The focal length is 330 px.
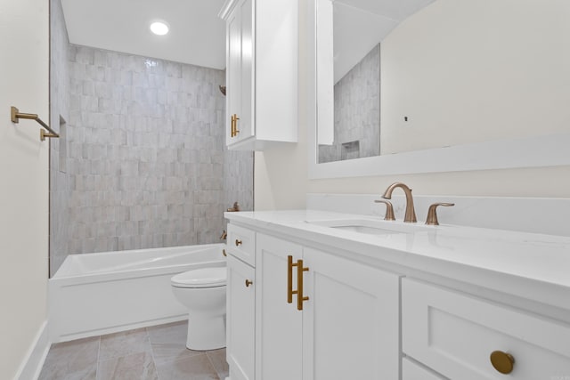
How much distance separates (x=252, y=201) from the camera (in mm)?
3039

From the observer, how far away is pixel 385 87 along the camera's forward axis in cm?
147

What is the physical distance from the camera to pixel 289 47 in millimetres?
2004

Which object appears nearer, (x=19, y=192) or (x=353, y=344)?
(x=353, y=344)

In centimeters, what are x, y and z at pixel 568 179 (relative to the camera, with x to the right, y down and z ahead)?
(73, -3, 85)

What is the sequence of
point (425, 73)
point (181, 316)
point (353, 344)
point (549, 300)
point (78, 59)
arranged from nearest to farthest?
point (549, 300), point (353, 344), point (425, 73), point (181, 316), point (78, 59)

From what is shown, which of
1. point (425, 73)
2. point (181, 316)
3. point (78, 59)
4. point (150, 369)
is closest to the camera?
point (425, 73)

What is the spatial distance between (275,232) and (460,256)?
710 mm

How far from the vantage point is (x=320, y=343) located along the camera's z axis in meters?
0.92

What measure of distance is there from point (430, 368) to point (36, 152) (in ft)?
7.23

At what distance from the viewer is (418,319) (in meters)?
0.60

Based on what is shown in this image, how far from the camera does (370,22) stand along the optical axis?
1576mm

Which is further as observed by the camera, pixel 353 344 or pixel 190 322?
pixel 190 322

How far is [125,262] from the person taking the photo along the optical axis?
3.28 m

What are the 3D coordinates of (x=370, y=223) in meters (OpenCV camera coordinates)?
(0.34, 0.13, 1.30)

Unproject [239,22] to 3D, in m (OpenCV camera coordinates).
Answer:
(-0.29, -1.05, 2.07)

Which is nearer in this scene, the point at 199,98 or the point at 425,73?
the point at 425,73

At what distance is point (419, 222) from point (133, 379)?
1723mm

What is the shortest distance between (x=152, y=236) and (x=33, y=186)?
1766 mm

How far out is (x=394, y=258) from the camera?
2.11 ft

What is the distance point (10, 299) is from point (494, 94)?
2.06m

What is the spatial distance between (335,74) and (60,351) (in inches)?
96.2

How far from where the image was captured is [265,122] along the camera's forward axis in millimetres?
1929
